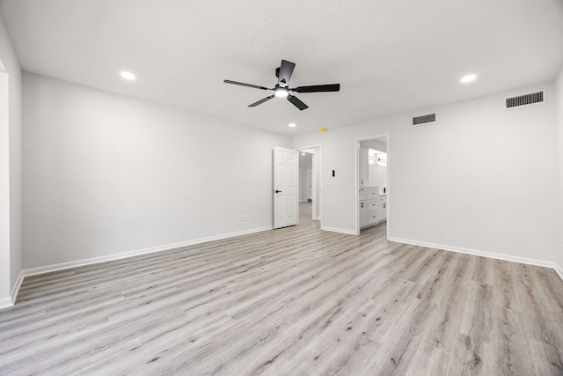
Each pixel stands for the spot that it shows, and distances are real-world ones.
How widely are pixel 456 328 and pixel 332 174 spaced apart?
4060 mm

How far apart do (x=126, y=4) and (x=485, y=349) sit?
3789mm

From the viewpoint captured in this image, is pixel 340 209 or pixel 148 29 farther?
pixel 340 209

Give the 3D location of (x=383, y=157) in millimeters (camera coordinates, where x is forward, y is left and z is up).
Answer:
(7305, -3411, 1034)

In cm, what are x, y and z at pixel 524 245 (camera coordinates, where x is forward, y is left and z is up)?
(324, -362, -85)

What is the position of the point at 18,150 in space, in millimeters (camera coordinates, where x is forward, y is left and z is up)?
(2570, 3102, 447)

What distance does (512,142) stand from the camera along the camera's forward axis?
3.32 metres

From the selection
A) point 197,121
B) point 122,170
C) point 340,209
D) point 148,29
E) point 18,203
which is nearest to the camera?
point 148,29

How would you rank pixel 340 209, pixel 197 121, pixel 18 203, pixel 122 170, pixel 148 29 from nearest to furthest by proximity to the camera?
1. pixel 148 29
2. pixel 18 203
3. pixel 122 170
4. pixel 197 121
5. pixel 340 209

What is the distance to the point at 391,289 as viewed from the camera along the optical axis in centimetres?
242

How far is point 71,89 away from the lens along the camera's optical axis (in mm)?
3117

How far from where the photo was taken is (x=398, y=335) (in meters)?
1.66

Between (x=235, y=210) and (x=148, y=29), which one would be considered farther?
(x=235, y=210)

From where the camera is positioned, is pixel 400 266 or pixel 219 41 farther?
pixel 400 266

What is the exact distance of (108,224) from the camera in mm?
3393

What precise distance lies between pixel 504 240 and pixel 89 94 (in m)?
6.71

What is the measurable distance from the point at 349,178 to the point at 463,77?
107 inches

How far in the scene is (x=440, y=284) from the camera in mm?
2520

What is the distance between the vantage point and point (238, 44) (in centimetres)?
226

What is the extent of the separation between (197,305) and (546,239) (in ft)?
15.5

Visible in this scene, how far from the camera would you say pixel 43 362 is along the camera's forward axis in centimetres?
143

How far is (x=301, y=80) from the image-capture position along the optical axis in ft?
9.76

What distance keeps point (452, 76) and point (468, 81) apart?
0.38 metres
